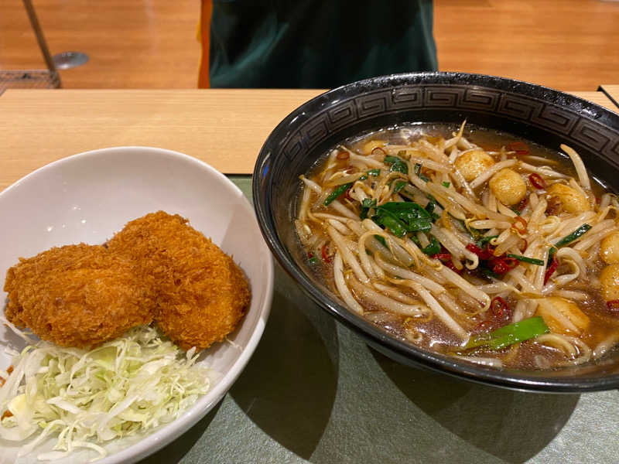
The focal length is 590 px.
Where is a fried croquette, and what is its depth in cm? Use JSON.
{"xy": [76, 296], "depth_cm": 31.8}
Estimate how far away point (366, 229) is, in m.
0.342
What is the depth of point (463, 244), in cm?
33.2
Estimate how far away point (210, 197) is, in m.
0.405
